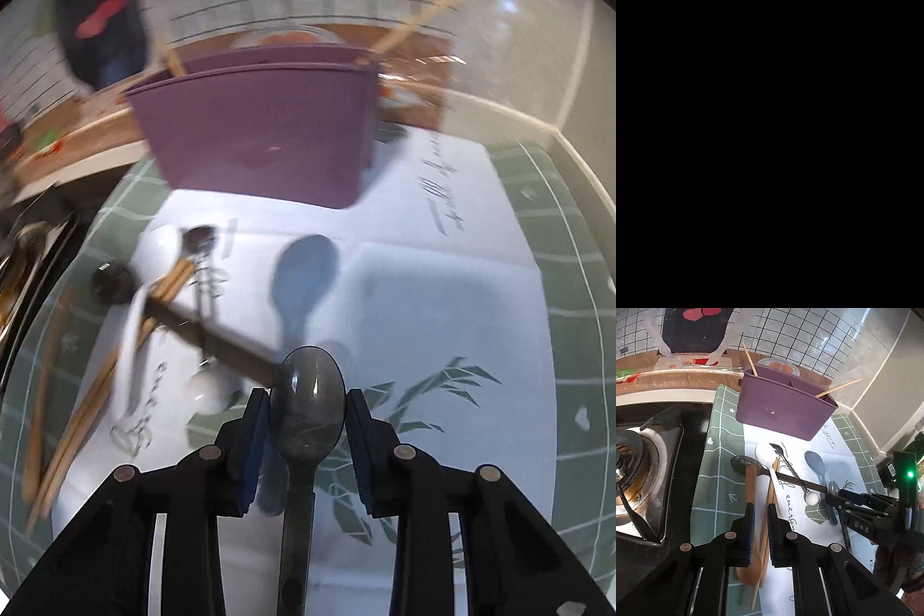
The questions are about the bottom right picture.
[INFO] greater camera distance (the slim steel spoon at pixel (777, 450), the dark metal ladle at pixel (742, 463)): The slim steel spoon
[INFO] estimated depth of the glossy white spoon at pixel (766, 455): 0.255 m
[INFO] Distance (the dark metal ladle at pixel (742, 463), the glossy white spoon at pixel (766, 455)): 0.050 m
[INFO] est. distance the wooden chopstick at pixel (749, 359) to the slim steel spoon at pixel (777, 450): 0.195 m
